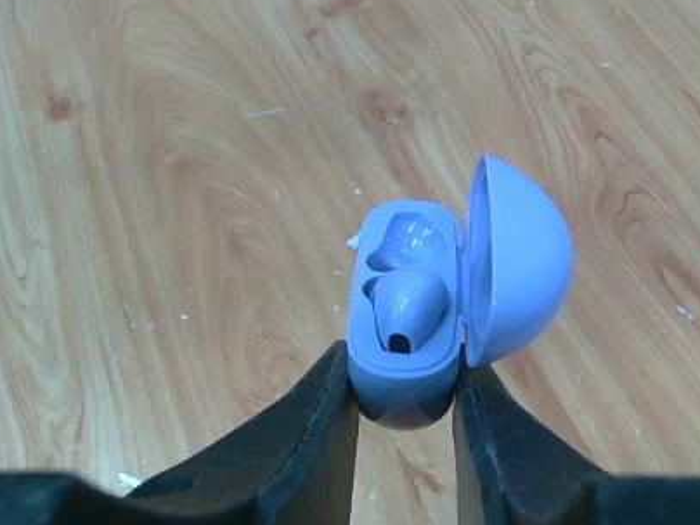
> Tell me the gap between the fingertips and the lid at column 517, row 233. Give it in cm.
4.8
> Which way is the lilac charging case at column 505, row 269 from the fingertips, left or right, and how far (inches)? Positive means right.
+0.7
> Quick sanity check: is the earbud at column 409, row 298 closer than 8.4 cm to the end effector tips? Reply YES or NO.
YES
